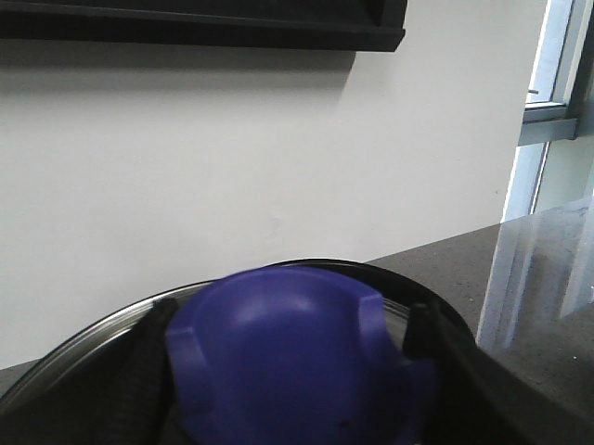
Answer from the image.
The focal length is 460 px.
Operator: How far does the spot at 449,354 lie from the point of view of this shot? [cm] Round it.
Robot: I'd say 8 centimetres.
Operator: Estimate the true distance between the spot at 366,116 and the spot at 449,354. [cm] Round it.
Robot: approx 52 centimetres
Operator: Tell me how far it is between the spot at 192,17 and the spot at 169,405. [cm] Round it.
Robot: Looks like 33 centimetres.
